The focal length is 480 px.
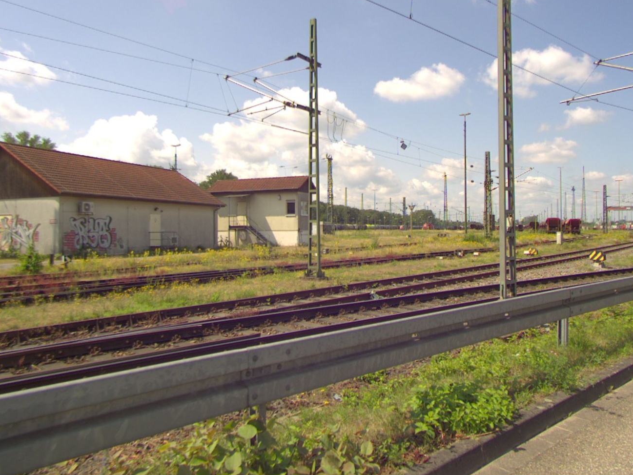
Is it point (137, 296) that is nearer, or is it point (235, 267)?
point (137, 296)

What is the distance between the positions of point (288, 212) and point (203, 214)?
9.79 meters

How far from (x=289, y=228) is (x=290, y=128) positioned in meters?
22.5

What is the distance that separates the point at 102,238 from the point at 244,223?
16.5m

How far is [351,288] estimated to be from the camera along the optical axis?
13.7 m

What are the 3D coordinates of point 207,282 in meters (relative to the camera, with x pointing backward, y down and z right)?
(-14.66, 1.31, -3.30)

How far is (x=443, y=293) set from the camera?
1219 cm

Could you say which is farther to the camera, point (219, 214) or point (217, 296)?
point (219, 214)

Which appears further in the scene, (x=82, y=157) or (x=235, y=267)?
(x=82, y=157)

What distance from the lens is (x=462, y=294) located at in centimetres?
1268

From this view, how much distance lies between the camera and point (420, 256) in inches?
1098

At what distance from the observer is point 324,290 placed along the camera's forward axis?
12.9m

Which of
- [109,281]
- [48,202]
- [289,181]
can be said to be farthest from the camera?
[289,181]

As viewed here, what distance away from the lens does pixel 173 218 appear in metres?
35.3

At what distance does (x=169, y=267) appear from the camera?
1938cm

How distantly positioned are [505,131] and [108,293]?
10120 mm

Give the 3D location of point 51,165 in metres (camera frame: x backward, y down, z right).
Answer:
(-28.70, -4.12, -15.81)

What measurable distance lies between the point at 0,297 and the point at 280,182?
106 feet

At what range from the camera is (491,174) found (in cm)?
4863

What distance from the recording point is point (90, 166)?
32.0m

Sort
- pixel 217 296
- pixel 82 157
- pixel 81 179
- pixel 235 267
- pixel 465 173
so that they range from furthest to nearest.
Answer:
pixel 465 173 → pixel 82 157 → pixel 81 179 → pixel 235 267 → pixel 217 296

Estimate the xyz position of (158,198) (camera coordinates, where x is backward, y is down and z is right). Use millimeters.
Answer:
(-32850, -2534, -10750)

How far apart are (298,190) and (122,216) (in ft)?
52.7
